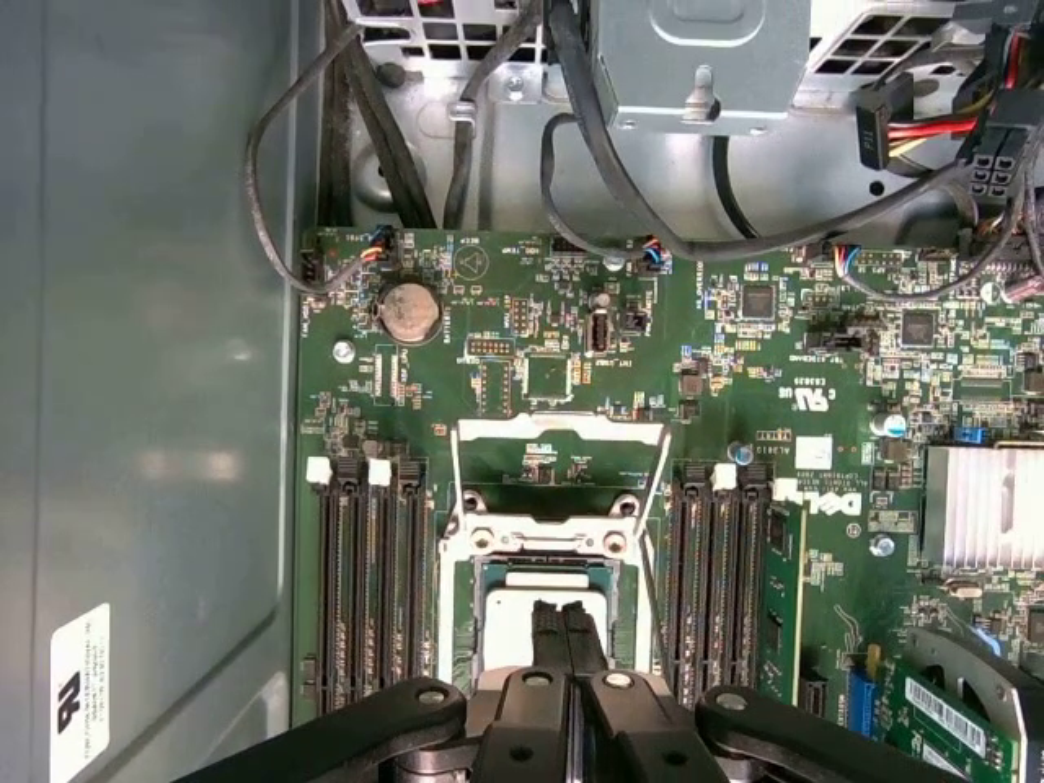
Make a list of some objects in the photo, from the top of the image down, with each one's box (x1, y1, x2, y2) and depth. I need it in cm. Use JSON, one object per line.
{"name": "black cable", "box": [442, 0, 543, 230], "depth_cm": 20.1}
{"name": "black cable", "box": [548, 0, 962, 263], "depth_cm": 15.8}
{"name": "black cable", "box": [243, 23, 362, 295], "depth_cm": 21.3}
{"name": "black cable", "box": [344, 41, 437, 228], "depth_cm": 23.8}
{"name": "black cable", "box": [540, 114, 644, 259], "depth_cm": 17.8}
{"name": "black cable", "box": [711, 135, 759, 238], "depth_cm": 23.4}
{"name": "black cable", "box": [1023, 157, 1044, 276], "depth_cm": 21.9}
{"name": "black cable", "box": [842, 183, 1023, 303], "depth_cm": 21.8}
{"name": "green expansion card", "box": [294, 228, 1044, 736], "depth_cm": 21.5}
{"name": "metal CPU socket bracket", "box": [437, 413, 670, 680], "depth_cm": 22.7}
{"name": "silver heatsink", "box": [923, 447, 1044, 569], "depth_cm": 22.1}
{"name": "black memory slot", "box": [398, 460, 429, 677], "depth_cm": 22.9}
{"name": "black memory slot", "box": [734, 467, 772, 687], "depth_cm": 21.5}
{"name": "black memory slot", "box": [316, 484, 344, 714], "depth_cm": 23.1}
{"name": "black memory slot", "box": [367, 486, 398, 690], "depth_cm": 22.8}
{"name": "black memory slot", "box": [344, 488, 370, 703], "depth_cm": 22.9}
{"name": "black memory slot", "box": [708, 491, 742, 687], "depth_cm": 23.0}

